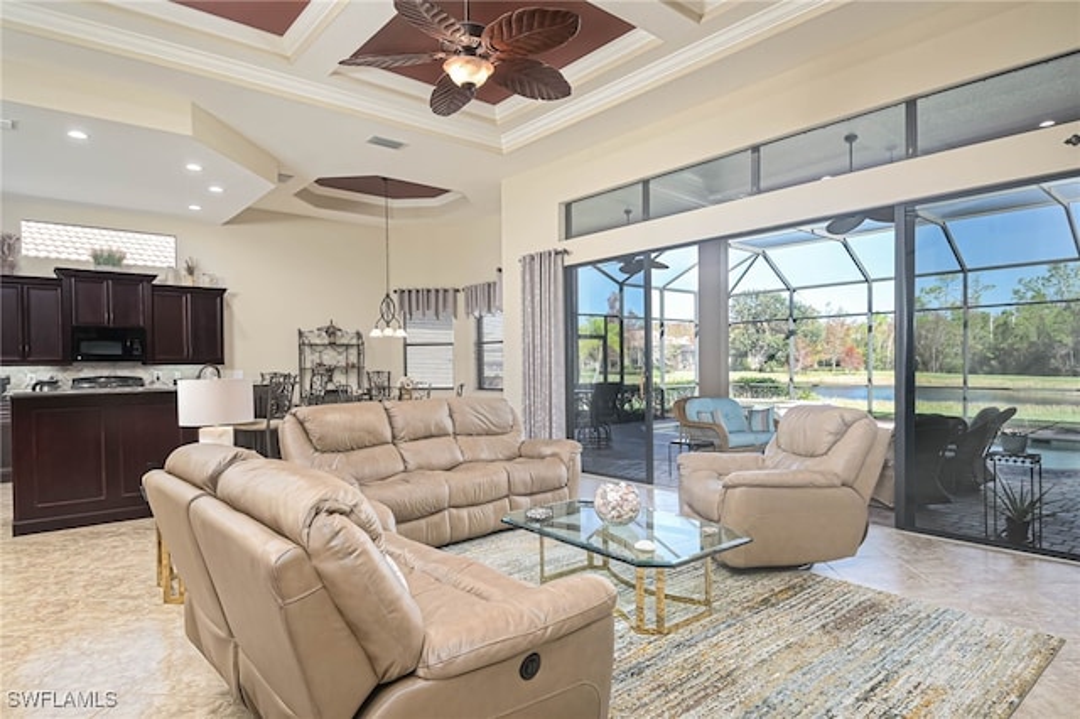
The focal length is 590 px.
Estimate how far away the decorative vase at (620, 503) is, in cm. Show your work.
Endpoints: (592, 503), (642, 503)
Actual span ≈ 26.1 cm
Apparent span = 642 - 592 = 50 px
Depth = focal length × actual span / apparent span = 590 × 26.1 / 50 = 308.0 cm
